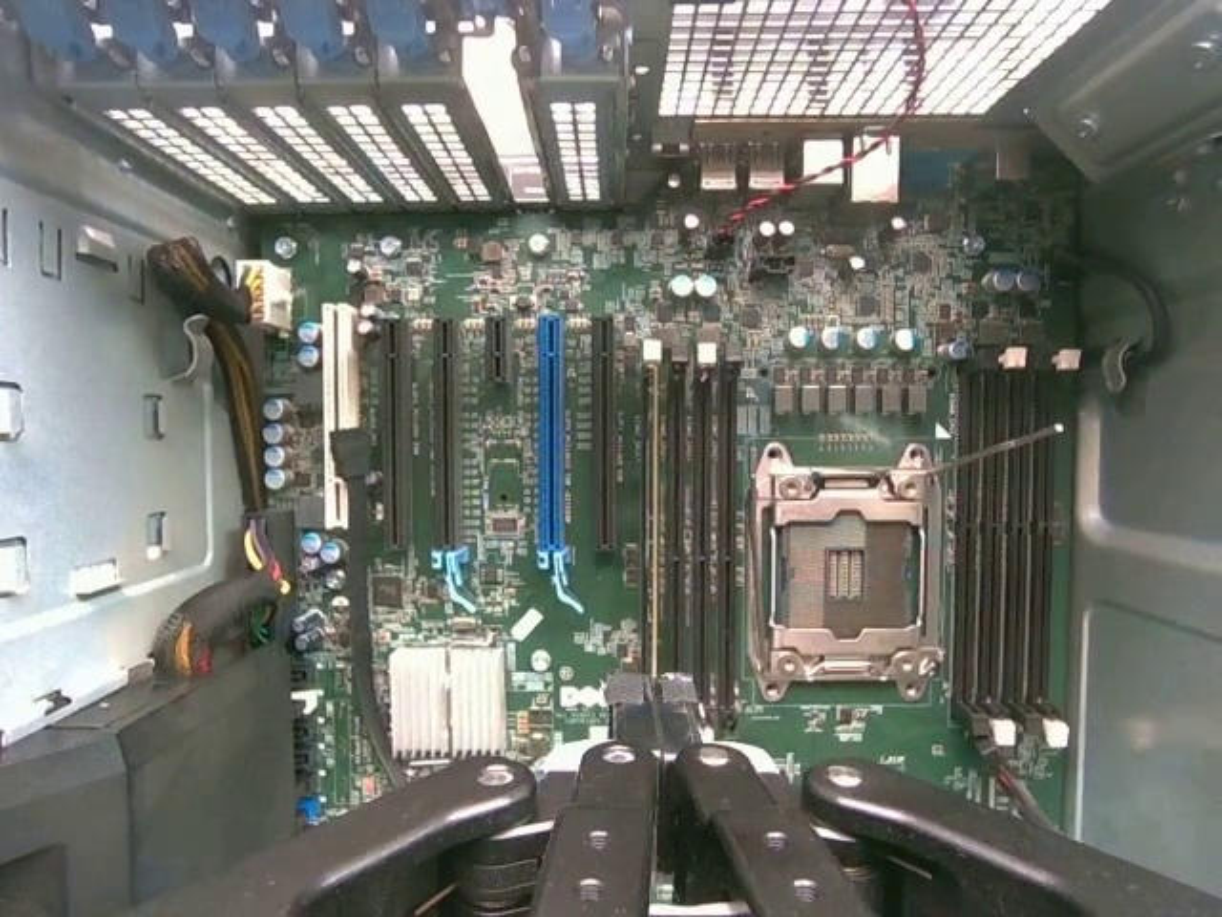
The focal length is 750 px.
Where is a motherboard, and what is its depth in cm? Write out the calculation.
Position in the image: (673, 440)
Edge pixels: (270, 489), (1070, 487)
Apparent size = √((1070 - 270)² + (489 - 487)²) = 800 px
Physical size ≈ 32.3 cm
Depth = focal length · physical size / apparent size = 750 · 32.3 / 800 = 30.3 cm
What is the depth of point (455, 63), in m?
0.190
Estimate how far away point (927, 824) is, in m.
0.090
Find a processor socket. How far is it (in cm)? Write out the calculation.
Position in the image: (842, 539)
Edge pixels: (844, 469), (844, 679)
Apparent size = 679 - 469 = 210 px
Physical size ≈ 8.4 cm
Depth = focal length · physical size / apparent size = 750 · 8.4 / 210 = 30.0 cm
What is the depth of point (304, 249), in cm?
30.0
